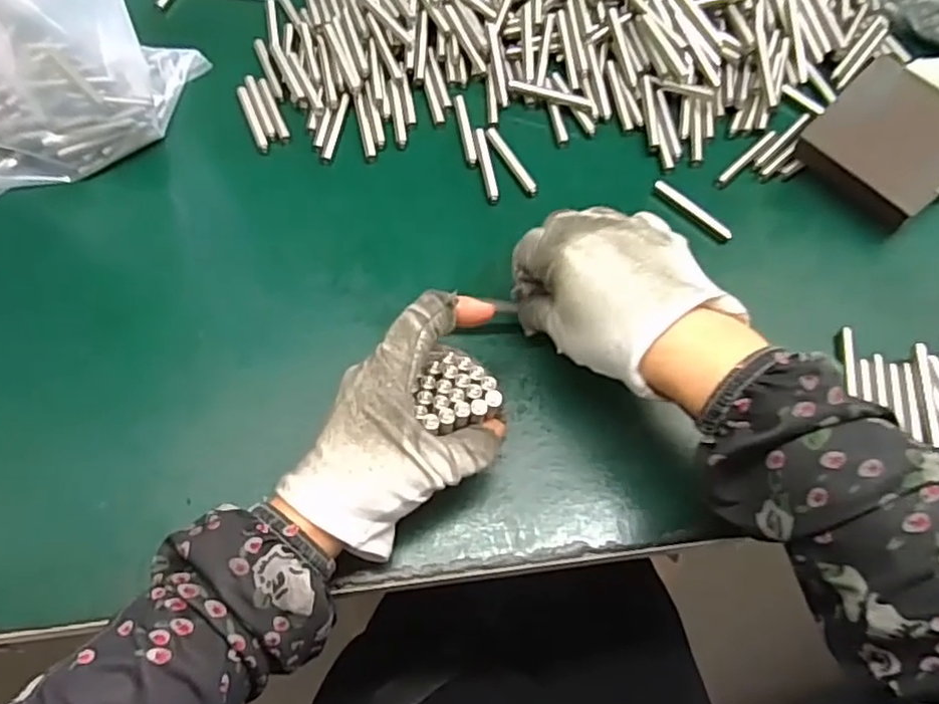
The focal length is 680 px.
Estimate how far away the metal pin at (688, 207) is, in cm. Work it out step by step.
Endpoints: (654, 183), (731, 240)
Real size ≈ 6.0 cm
Size in pixels = √((731 - 654)² + (240 - 183)²) = 96 px
Distance = focal length · real size / size in pixels = 680 · 6.0 / 96 = 42.5 cm
